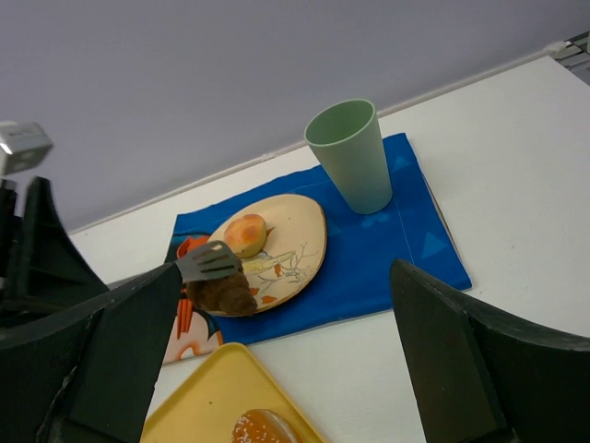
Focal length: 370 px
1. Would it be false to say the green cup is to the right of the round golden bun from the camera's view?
no
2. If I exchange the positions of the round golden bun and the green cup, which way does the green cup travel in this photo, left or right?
left
